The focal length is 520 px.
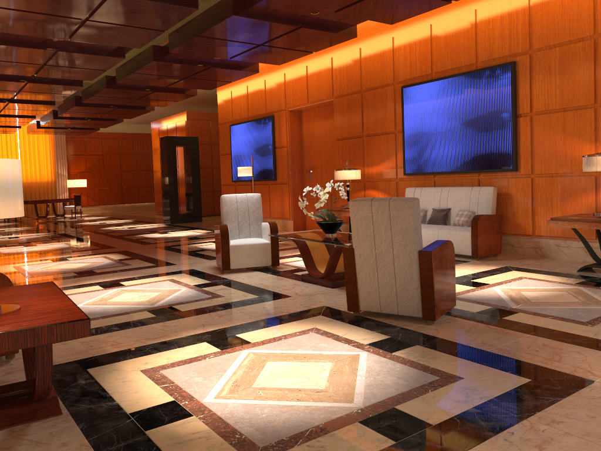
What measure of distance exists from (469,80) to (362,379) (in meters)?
5.68

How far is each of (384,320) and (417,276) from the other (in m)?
0.47

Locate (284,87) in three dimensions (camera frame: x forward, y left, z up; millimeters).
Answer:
(11253, 349, 2528)

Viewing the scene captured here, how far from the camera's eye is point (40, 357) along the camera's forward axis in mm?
2372

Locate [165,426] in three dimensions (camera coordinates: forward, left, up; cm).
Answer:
(242, 63, -103)

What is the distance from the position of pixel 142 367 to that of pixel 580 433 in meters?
2.39

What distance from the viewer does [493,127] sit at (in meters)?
7.15

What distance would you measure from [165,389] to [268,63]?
7.59 m

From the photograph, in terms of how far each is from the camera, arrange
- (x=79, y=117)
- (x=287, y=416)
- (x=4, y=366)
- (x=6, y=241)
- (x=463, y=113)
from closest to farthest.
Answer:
(x=287, y=416)
(x=4, y=366)
(x=463, y=113)
(x=6, y=241)
(x=79, y=117)

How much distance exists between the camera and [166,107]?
20469 millimetres

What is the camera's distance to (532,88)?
266 inches

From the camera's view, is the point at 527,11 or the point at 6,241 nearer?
the point at 527,11

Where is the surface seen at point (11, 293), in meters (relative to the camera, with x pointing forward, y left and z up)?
(2.97, 1.65, -0.51)

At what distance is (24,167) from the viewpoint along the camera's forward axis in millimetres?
22862

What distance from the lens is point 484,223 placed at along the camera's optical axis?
671 centimetres

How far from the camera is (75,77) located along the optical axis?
10.1 meters

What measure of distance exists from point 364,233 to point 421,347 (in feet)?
3.26

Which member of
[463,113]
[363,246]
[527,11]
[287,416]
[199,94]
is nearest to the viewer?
[287,416]

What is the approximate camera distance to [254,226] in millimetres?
6920

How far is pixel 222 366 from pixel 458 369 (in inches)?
55.1

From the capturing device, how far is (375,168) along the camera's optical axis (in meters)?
9.13

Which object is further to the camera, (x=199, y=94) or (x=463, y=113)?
(x=199, y=94)

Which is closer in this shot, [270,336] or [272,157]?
[270,336]
